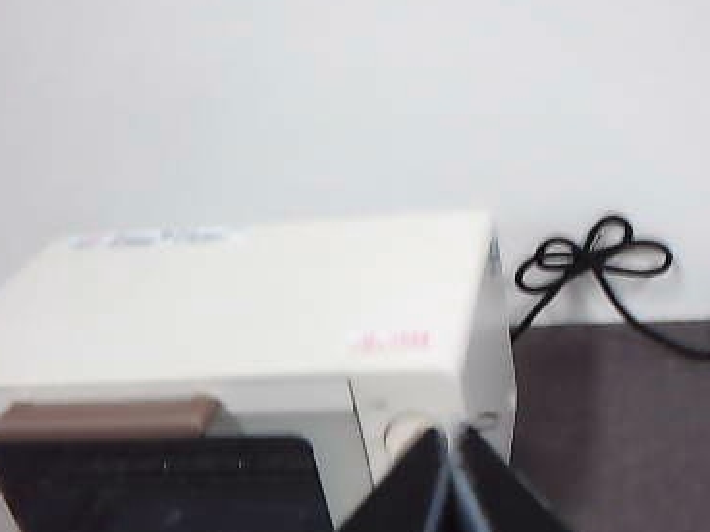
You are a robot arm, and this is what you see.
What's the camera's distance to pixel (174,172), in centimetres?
89.9
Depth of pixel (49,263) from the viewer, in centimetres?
69.4
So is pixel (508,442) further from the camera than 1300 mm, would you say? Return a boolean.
false
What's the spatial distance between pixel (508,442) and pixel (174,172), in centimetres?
44.5
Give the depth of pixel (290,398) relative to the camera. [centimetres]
50.5
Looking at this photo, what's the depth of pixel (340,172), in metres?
0.857
